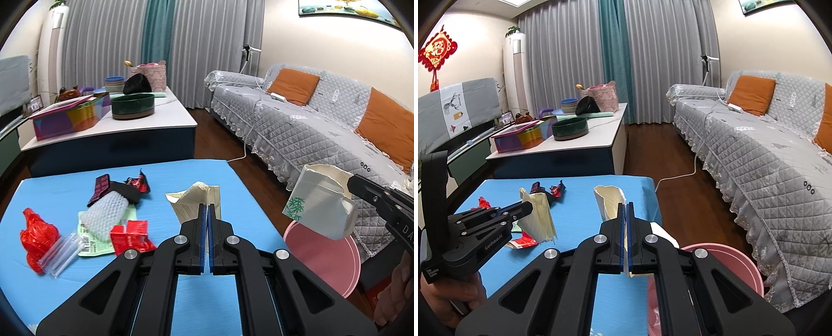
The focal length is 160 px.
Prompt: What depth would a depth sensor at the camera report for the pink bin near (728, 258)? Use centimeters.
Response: Approx. 26 cm

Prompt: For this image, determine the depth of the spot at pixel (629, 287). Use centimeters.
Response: Approx. 20 cm

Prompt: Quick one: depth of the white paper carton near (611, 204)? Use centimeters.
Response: Approx. 14 cm

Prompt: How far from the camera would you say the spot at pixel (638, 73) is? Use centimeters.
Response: Approx. 189 cm

